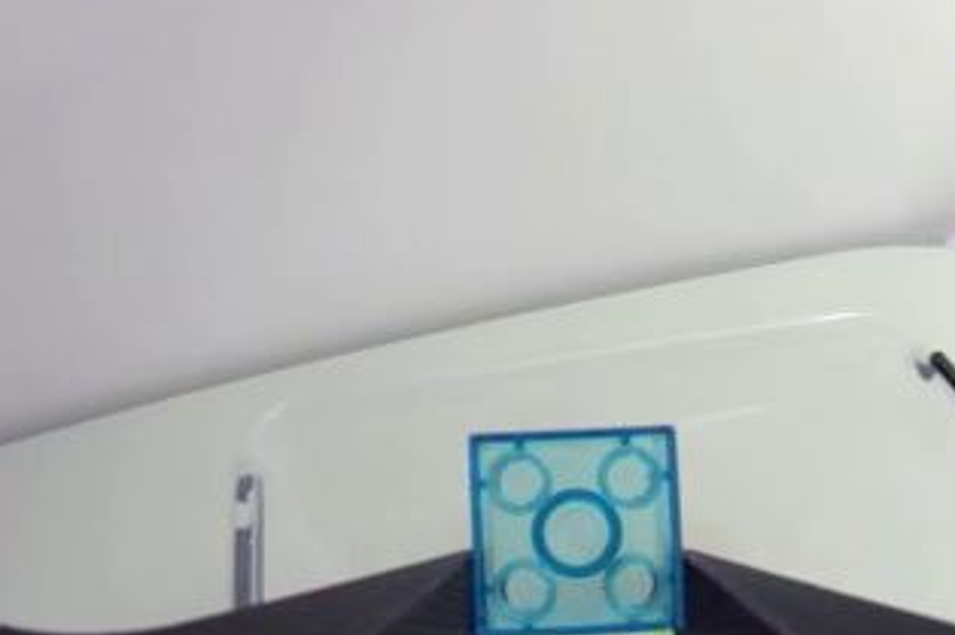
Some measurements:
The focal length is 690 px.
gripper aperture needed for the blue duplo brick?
I'd estimate 1.2 inches.

